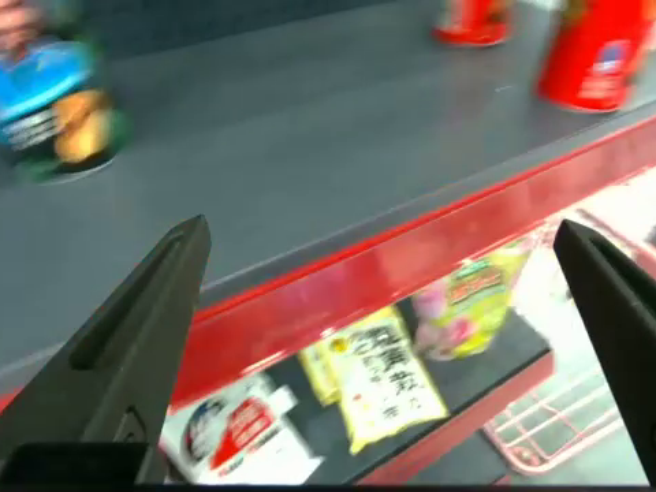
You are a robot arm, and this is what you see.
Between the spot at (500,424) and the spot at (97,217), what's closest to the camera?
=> spot at (97,217)
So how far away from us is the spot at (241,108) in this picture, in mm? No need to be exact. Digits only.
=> 339
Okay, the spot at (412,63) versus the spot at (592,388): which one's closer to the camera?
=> spot at (412,63)
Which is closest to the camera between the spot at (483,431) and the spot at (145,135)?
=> spot at (145,135)
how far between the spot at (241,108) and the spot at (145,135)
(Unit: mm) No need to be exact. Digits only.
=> 70
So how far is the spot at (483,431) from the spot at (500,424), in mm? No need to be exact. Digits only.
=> 81
